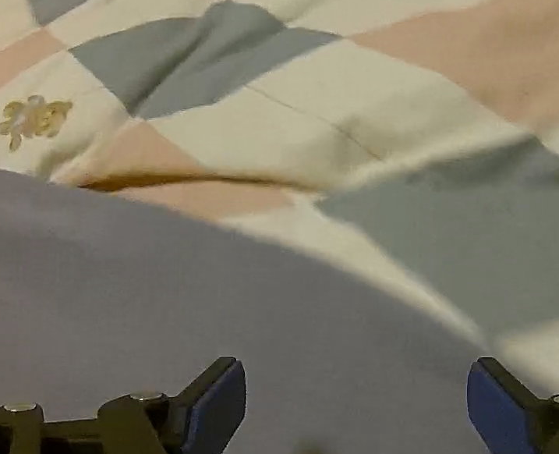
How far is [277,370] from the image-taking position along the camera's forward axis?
0.762ft

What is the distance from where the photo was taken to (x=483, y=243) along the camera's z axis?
0.252 m

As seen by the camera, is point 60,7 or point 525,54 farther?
point 60,7

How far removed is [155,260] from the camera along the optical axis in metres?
0.280

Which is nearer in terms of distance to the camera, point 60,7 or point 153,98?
point 153,98

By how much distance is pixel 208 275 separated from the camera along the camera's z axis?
10.52 inches

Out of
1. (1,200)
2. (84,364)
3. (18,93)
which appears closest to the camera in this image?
(84,364)

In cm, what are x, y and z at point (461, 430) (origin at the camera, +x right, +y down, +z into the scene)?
(6.5, 7.4, 19.6)

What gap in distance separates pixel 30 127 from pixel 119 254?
175mm

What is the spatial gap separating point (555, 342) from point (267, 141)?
0.616ft

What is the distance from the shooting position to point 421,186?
0.282 metres

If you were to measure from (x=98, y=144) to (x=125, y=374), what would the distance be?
6.52 inches

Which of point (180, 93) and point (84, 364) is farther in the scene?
point (180, 93)

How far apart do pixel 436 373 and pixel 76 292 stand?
7.24 inches

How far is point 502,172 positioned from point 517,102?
0.144 feet

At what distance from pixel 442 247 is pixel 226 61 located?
203 millimetres

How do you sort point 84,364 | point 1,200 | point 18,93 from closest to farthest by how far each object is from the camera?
1. point 84,364
2. point 1,200
3. point 18,93

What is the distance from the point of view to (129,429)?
0.273 feet

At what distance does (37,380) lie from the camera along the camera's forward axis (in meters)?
0.275

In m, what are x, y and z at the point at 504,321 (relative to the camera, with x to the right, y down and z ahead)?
(0.092, 0.039, 0.226)

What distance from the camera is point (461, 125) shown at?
28.8 centimetres

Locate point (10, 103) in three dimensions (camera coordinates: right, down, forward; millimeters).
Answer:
(-220, -99, 432)

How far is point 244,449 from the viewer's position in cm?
21.8
